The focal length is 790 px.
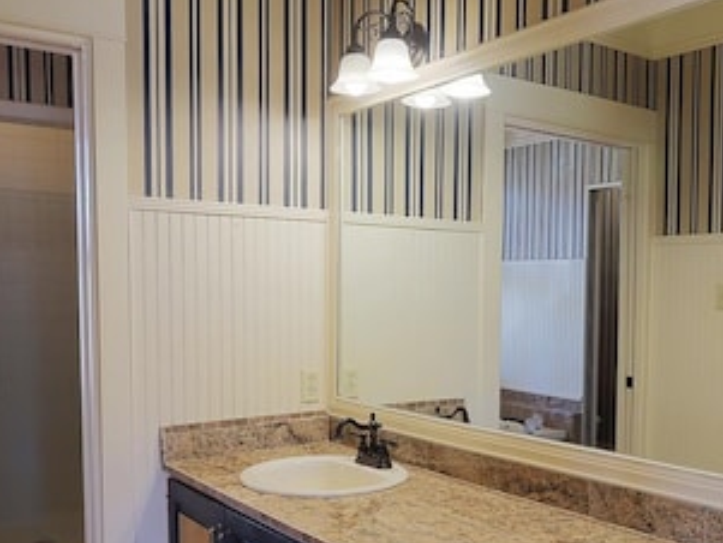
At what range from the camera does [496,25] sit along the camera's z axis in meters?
2.19

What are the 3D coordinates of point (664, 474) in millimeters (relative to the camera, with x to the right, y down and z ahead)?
(671, 450, 1694)

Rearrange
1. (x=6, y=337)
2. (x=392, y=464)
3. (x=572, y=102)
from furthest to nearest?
(x=6, y=337) → (x=392, y=464) → (x=572, y=102)

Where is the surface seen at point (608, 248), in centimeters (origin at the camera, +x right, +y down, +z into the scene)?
(62, -5, 197)

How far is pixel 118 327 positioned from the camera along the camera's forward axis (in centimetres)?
246

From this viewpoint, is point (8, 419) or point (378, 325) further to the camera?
point (8, 419)

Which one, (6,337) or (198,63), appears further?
(6,337)

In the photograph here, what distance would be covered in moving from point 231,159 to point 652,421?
5.17ft

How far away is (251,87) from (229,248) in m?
0.54

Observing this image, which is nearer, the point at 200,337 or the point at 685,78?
the point at 685,78

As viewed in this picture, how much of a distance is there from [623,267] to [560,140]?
1.25 feet

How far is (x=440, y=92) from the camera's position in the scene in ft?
8.01

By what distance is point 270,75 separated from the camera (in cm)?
276

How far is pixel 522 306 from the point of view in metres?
2.20

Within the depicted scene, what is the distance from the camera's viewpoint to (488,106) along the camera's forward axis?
2.28m

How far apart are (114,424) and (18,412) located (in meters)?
2.03

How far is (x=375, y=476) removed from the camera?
7.61 ft

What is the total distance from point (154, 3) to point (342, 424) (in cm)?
146

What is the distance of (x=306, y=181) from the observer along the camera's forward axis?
2.81m

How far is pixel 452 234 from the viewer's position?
2461 millimetres

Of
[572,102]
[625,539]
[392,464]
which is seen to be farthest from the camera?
[392,464]

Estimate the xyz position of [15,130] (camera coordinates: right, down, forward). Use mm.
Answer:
(-1727, -688, 4163)

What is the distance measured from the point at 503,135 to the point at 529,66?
8.0 inches
